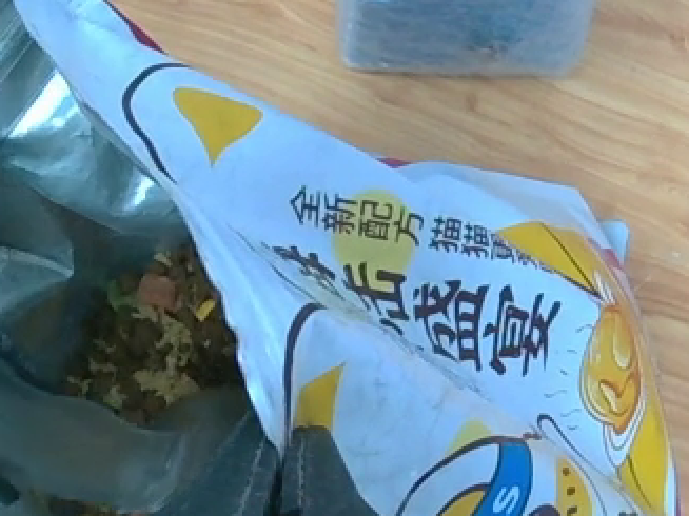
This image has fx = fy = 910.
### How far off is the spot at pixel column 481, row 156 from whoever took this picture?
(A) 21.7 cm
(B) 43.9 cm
B

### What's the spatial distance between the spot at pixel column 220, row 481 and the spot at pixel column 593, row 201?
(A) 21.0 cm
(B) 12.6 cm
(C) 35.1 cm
C

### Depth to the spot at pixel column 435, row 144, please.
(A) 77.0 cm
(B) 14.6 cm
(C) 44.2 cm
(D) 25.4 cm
C

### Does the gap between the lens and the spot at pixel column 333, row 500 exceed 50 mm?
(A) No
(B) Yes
B

